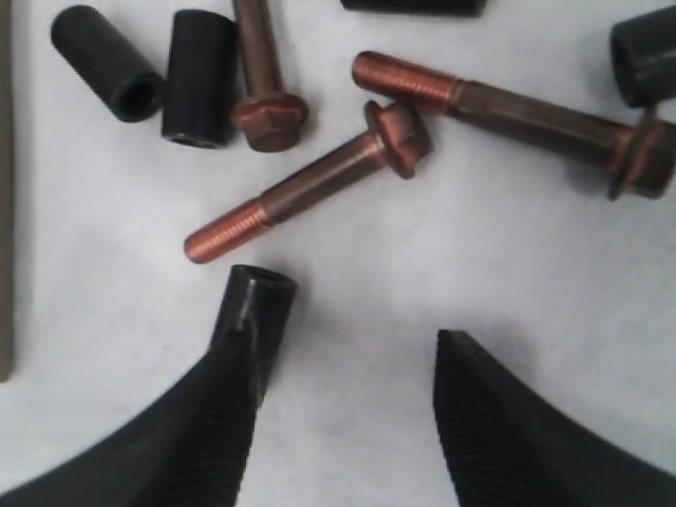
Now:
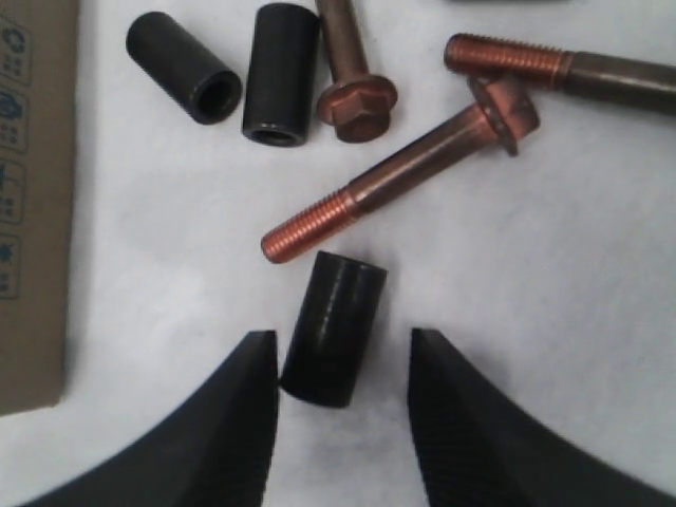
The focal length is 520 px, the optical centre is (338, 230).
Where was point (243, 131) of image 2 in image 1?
[164, 136]
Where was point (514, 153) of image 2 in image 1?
[410, 176]
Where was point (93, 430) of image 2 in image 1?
[42, 404]
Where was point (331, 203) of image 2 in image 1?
[245, 212]
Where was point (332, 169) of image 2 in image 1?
[251, 174]
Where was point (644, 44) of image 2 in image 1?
[538, 71]
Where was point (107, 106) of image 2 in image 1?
[40, 96]
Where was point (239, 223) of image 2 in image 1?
[166, 221]
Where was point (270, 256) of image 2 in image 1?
[192, 258]
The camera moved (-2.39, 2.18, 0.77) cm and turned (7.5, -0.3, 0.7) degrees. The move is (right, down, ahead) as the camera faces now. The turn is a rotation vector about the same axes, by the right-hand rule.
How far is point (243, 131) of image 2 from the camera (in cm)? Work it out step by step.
In image 1: (164, 136)
Lens distortion: small
Without the rotation = (164, 136) rotated by (-7.5, 0.3, -0.7) degrees = (169, 207)
Shift in y = 207 − 131 = 76 px
Pixels from centre = 207 − 230 = -23 px
Depth = (focal length × move down − pixels from centre × move ahead) ÷ shift = (520 × 2.18 − (-23) × 0.77) ÷ 76 = (1133.6 − (-17.71)) ÷ 76 = 1151.31 ÷ 76 = 15.1 cm
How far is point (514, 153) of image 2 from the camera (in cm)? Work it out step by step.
In image 1: (410, 176)
Lens distortion: small
Without the rotation = (410, 176) rotated by (-7.5, 0.3, -0.7) degrees = (412, 243)
Shift in x = 412 − 514 = -102 px
Pixels from centre = 412 − 338 = 74 px
Depth = (focal length × move right − pixels from centre × move ahead) ÷ shift = (520 × (-2.39) − 74 × 0.77) ÷ (-102) = (-1242.8 − 56.98) ÷ (-102) = -1299.78 ÷ (-102) = 12.7 cm
